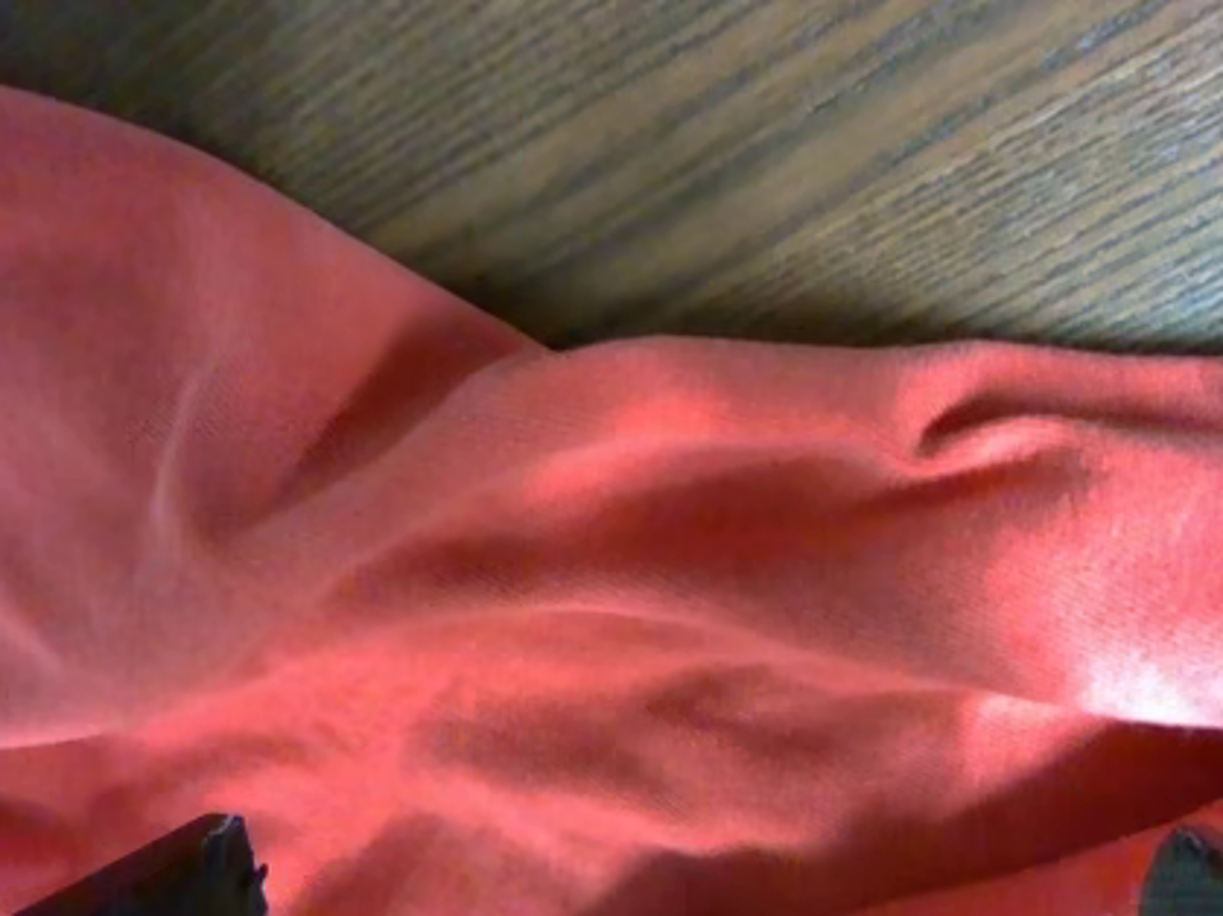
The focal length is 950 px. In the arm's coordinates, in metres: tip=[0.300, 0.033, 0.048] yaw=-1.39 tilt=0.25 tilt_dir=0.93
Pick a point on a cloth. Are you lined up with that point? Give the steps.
Cloth: pixel (713, 666)
Spot straight below the gripper: (761, 660)
Offset right in the image ≈ -0.009 m
Offset up in the image ≈ -0.002 m
Image right, in the arm's axes = (cos(yaw), sin(yaw)) = (cos(-1.39), sin(-1.39)) = (0.180, -0.984)
Image up, in the arm's axes = (-sin(yaw), cos(yaw)) = (0.984, 0.180)
Move = offset right · image right + offset up · image up = -0.009 · (0.180, -0.984) + (-0.002) · (0.984, 0.180) = (-0.004, 0.008) m
Target = tip + move = (0.300, 0.033) + (-0.004, 0.008) = (0.296, 0.041) m
Distance to move = √((-0.004)² + 0.008²) = 0.009 m
Lined up (within 0.02 m)? 0.009 < 0.02, so yes
